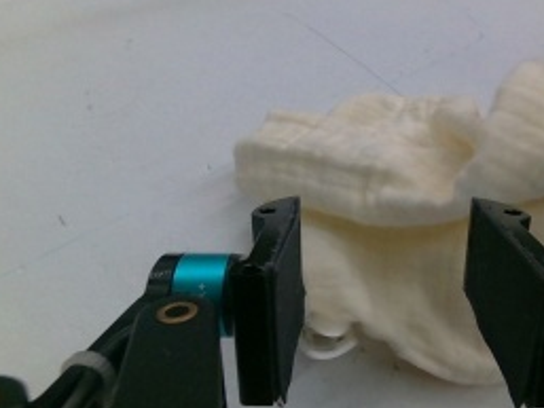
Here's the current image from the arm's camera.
### What's the depth of the surface at <123, 91> in this frame, in metres? Reply in plain English.
Measured from the camera, the surface at <123, 91> is 0.257 meters away.

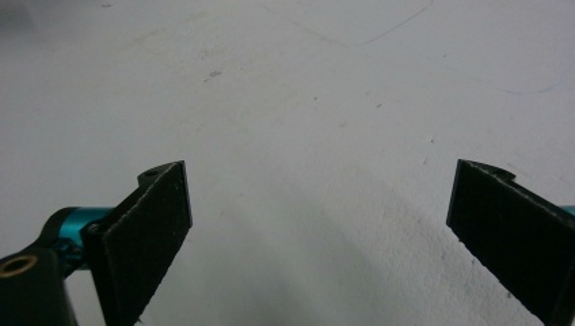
### What's the depth of the surface at <14, 227> in this frame, in metres? Reply in plain English.
Measured from the camera, the surface at <14, 227> is 0.153 meters away.

